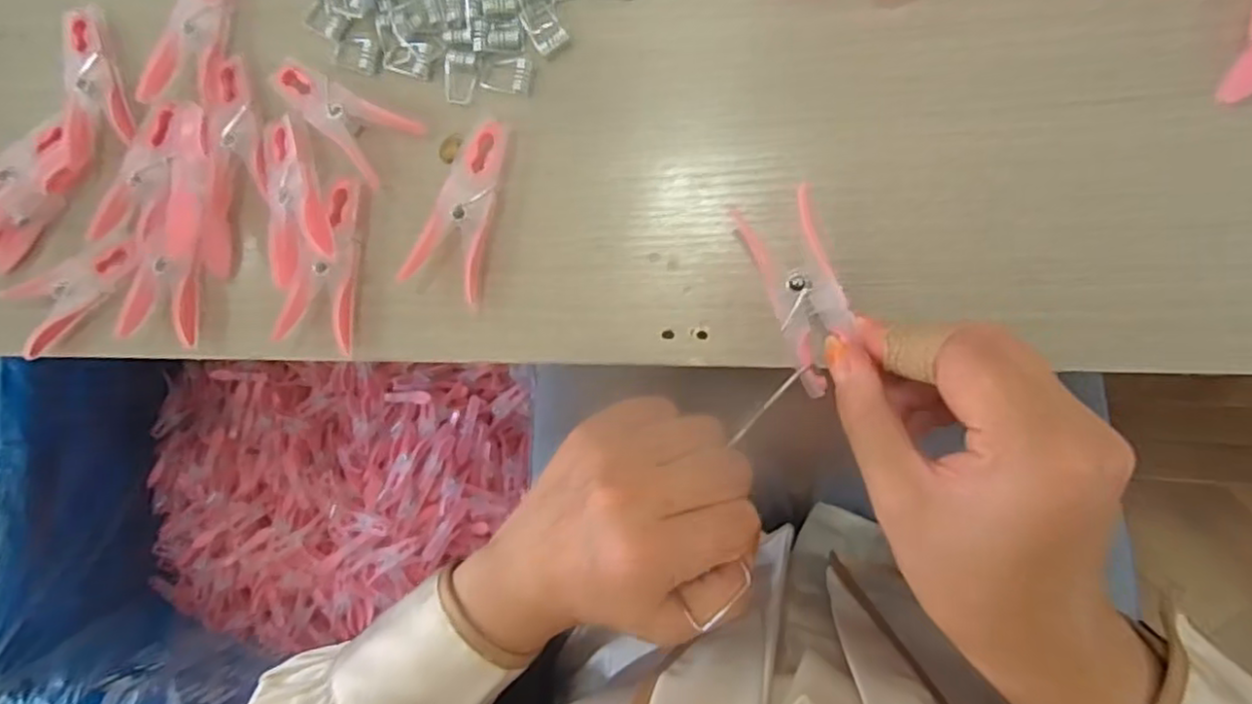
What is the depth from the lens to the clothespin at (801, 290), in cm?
25.9
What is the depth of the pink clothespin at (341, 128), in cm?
30.9
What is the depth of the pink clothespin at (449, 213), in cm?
29.9
